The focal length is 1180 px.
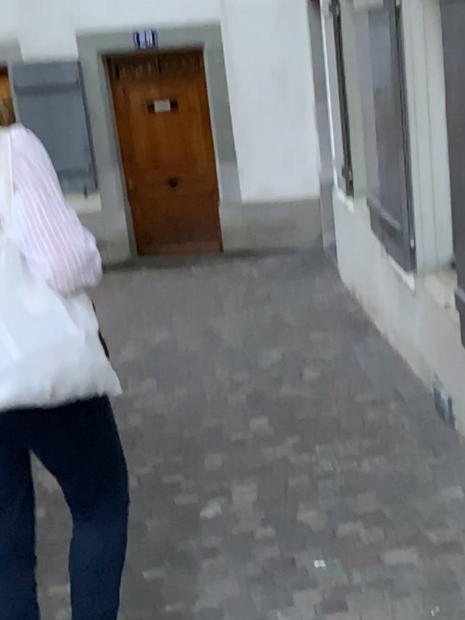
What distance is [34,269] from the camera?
2.44m

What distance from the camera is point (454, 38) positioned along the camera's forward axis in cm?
392

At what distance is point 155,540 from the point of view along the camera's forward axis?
4.08m

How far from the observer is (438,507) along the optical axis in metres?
3.96

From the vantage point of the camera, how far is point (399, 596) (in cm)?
331
